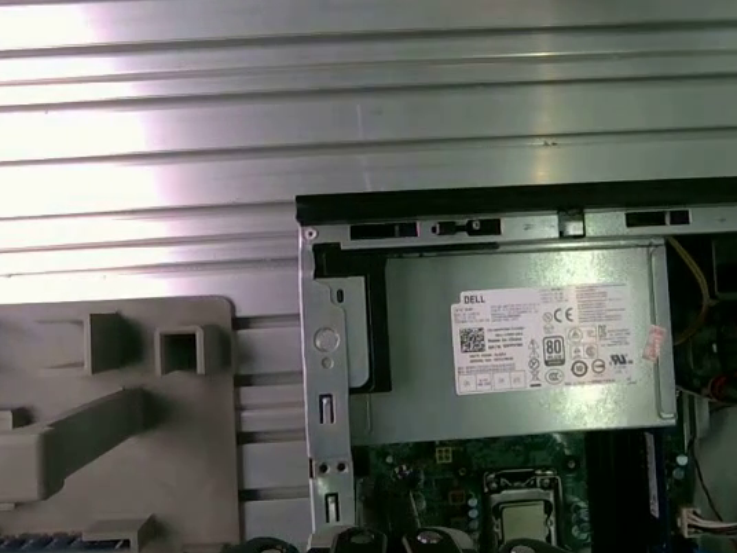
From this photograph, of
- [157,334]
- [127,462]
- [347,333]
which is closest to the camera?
[347,333]

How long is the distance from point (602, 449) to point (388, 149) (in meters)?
0.253

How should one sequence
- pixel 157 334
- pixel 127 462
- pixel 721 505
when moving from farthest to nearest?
pixel 721 505 > pixel 127 462 > pixel 157 334

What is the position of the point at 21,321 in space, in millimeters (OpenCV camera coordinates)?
(-237, 30, 360)

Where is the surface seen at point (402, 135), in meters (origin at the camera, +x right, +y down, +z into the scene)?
(0.024, -0.100, 0.391)

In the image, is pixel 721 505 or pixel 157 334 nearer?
pixel 157 334

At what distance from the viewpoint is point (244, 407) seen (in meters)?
0.375

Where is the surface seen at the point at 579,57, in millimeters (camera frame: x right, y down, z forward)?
(154, -160, 403)

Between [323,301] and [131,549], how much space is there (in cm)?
24.5

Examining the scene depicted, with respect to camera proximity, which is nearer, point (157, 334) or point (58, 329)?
point (157, 334)

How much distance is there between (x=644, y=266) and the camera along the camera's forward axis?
232 millimetres

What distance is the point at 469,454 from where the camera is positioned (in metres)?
0.365

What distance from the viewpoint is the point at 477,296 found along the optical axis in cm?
22.7

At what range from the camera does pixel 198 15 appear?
38.8 centimetres

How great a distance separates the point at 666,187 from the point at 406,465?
0.767 feet

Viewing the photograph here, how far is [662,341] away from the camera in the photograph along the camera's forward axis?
23.1 centimetres

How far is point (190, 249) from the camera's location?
37.7 cm

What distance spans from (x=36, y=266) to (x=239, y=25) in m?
0.223

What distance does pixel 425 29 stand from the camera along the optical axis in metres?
0.397

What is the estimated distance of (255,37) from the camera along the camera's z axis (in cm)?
38.9

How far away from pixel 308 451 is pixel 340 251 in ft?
0.258

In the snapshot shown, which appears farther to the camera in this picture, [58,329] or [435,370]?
[58,329]

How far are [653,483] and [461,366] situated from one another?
8.33 inches
